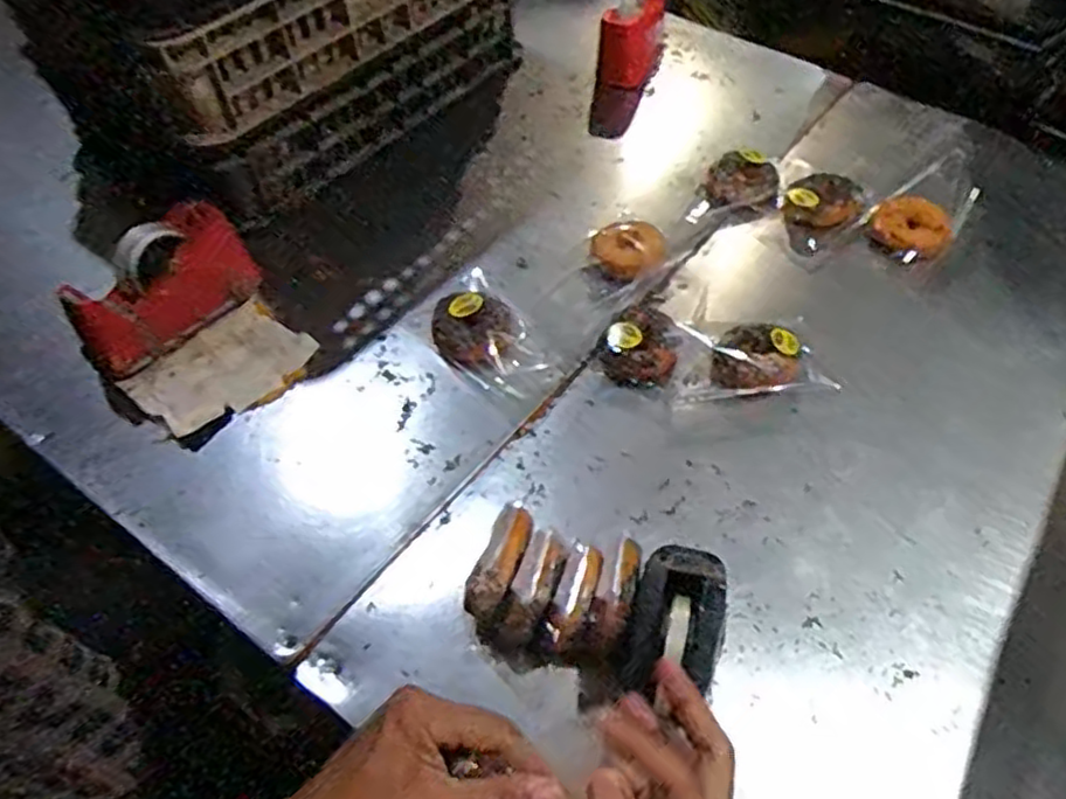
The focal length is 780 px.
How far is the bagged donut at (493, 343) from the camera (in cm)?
92.8
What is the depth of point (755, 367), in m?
0.892
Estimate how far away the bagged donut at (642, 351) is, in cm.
92.0
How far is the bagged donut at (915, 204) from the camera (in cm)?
107.7
